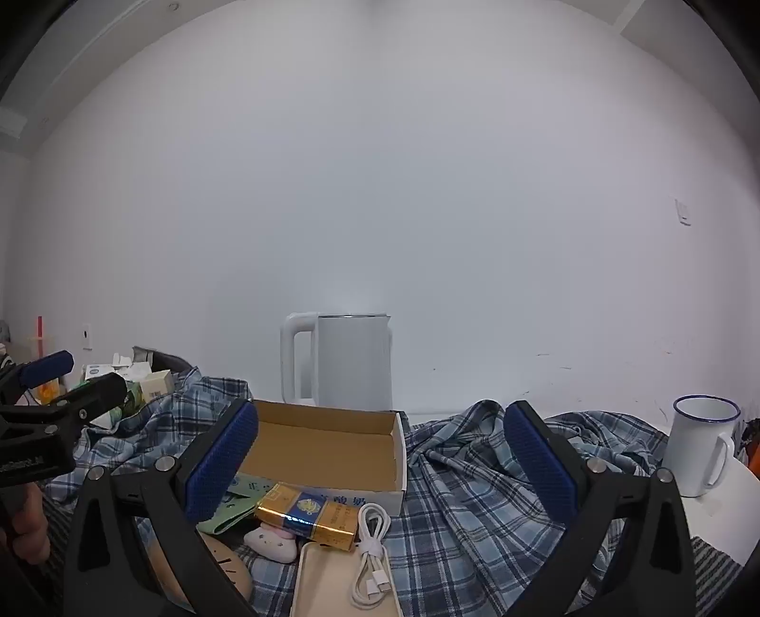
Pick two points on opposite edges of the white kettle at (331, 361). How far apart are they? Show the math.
Real size: about 18.4 cm
Endpoints: (280, 361), (390, 361)
Size in the image = 390 - 280 = 110 px
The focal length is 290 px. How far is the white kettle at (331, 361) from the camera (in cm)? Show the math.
Distance = focal length * real size / size in the image = 290 * 18.4 / 110 = 48.5 cm
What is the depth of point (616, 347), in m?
0.56
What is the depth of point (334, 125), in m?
0.56
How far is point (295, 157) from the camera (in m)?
0.57
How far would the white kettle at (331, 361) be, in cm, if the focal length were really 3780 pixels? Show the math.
Distance = focal length * real size / size in the image = 3780 * 18.4 / 110 = 632.3 cm
